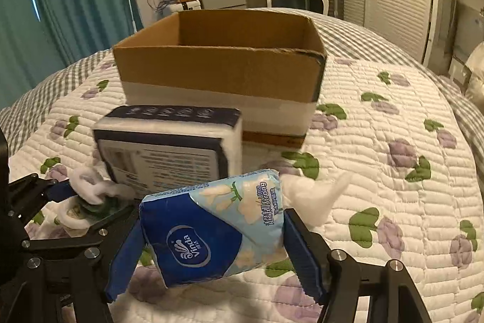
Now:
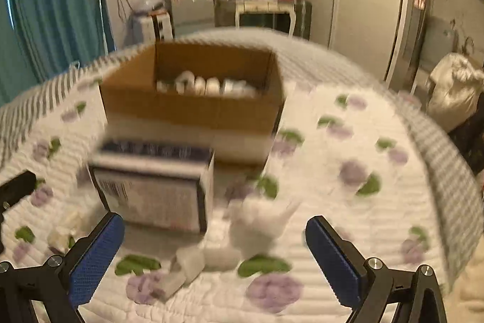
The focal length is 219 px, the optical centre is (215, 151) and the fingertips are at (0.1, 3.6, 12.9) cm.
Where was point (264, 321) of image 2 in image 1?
out of view
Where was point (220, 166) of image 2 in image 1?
[252, 141]
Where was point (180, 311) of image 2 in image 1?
[188, 315]
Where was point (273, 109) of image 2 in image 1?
[313, 68]
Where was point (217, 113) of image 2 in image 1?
[247, 77]
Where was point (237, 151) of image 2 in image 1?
[271, 121]
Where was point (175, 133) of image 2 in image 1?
[199, 99]
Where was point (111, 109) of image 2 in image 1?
[127, 76]
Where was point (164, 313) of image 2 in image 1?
[168, 316]
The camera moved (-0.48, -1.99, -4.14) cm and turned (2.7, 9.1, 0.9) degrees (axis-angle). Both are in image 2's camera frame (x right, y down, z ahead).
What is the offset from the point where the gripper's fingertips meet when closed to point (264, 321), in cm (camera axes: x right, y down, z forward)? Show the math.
Match in image 1: out of view, so can't triangulate
Estimated depth: about 14.3 cm
Right of the camera: about 4.2 cm
Down from the camera: about 14.7 cm
From the fingertips = (right, down, depth) - fingertips = (4.2, 14.7, 14.3) - (0.1, 3.6, 12.9) = (4.1, 11.1, 1.4) cm
Between the fingers? no
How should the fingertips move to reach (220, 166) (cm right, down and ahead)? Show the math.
Match in image 1: (252, 141)
Lens distortion: small
Without the rotation = (252, 141) rotated by (-2.7, -9.1, -0.9) degrees = (217, 151)
Disparity in y = 151 - 166 = -15 px
Pixels from centre = 151 - 151 = 0 px
Depth = (focal length * move down - pixels from centre * move ahead) / disparity = (219 * (-1.99) - 0 * (-4.14)) / (-15) = (-435.81 - 0) / (-15) = -435.81 / (-15) = 29.1 cm
Right of the camera = (x - centre x) * depth / focal length = (220 - 215) * 29.1 / 219 = 0.7 cm
Down from the camera = (y - centre y) * depth / focal length = (166 - 151) * 29.1 / 219 = 2.0 cm
From the fingertips = (right, down, depth) - fingertips = (0.7, 2.0, 29.1) - (0.1, 3.6, 12.9) = (0.6, -1.6, 16.2) cm
Between the fingers? no
